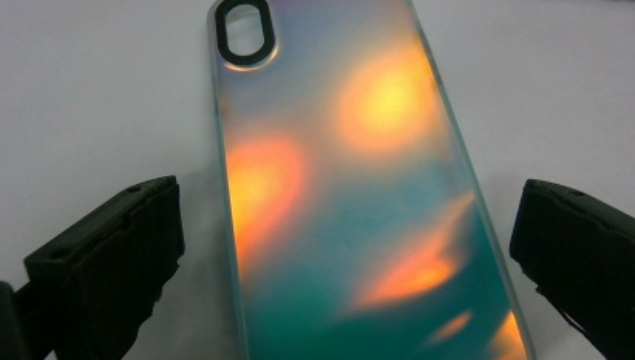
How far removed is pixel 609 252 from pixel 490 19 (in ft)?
0.343

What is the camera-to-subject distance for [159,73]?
12.3 cm

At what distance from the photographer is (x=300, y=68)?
120mm

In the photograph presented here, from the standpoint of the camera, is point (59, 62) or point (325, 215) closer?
point (325, 215)

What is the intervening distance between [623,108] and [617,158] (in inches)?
0.80

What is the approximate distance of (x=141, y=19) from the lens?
0.430ft

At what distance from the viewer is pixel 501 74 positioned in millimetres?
123

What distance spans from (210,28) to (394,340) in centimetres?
12.3

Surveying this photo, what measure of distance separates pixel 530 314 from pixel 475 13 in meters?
0.111

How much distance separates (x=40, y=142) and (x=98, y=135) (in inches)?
0.77

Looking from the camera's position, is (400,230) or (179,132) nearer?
(400,230)

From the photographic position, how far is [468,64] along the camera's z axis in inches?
4.90

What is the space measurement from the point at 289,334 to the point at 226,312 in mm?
24

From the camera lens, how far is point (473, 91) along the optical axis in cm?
12.1

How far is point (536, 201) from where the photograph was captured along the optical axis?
0.249 feet

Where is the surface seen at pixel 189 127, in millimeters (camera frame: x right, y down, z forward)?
(-45, -18, 117)

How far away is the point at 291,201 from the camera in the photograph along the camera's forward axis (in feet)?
0.345

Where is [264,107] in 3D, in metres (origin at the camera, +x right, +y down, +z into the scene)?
(-0.018, -0.025, 0.115)

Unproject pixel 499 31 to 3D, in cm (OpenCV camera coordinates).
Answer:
(7.1, -5.7, 12.9)

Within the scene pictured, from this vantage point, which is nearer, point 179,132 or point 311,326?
point 311,326

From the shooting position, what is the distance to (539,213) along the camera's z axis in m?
0.076
